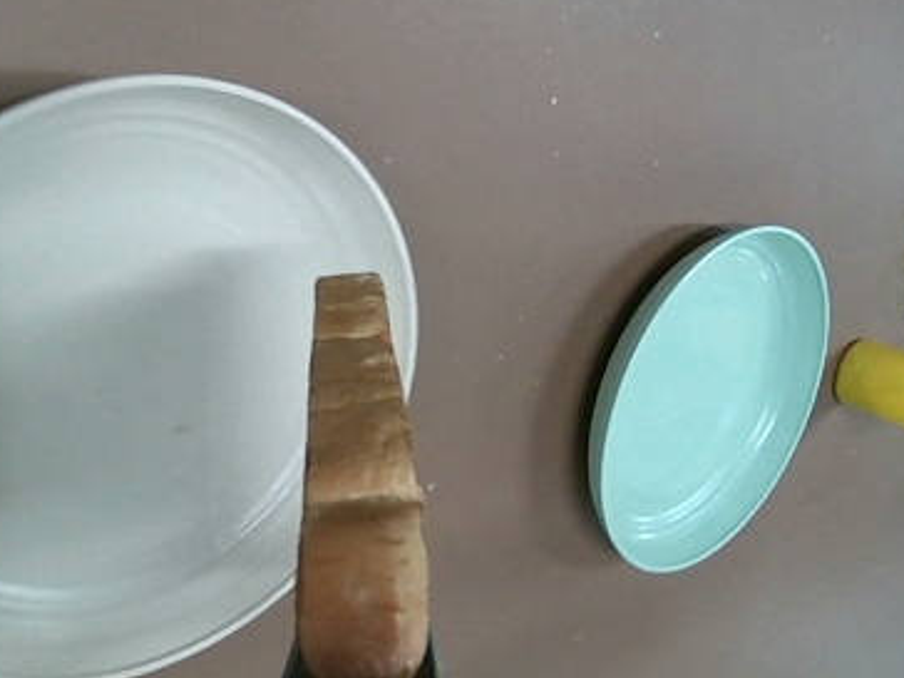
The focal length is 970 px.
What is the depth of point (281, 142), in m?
0.31
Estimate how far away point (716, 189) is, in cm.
51.0
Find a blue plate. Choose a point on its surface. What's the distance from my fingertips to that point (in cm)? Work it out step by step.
Where the fingertips would meet: at (367, 657), depth: about 16.4 cm
Blue plate: at (714, 368), depth: about 55.4 cm
Forward = object depth - fingertip depth = 55.4 - 16.4 = 39.0 cm
Right of the fingertips: about 17.5 cm
Down from the fingertips: about -1.9 cm
Total distance = sqrt(forward^2 + right^2 + down^2) = sqrt(39.0^2 + 17.5^2 + (-1.9)^2) = 42.8 cm
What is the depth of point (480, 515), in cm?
46.1
